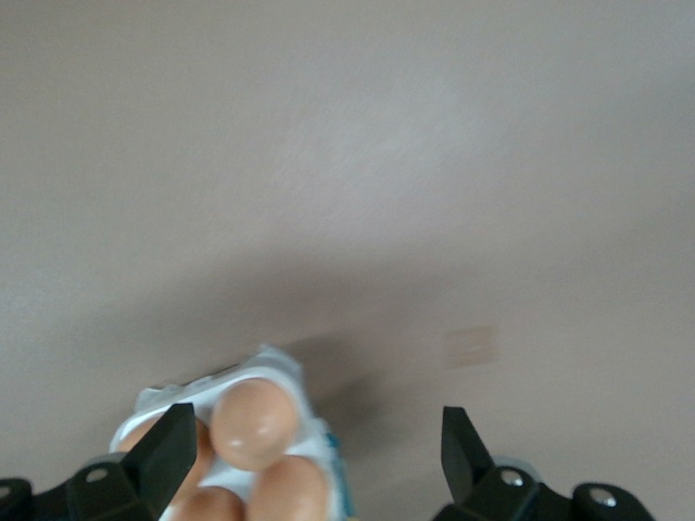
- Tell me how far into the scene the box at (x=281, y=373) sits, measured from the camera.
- 22.3 cm
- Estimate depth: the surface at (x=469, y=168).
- 24.3 cm
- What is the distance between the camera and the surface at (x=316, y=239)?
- 24.2 cm
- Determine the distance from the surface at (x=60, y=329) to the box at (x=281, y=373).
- 13.4 cm
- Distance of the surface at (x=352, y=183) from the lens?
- 24.1 cm
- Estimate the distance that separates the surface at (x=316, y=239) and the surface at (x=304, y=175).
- 3.7 cm
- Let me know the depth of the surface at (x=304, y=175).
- 23.9 cm
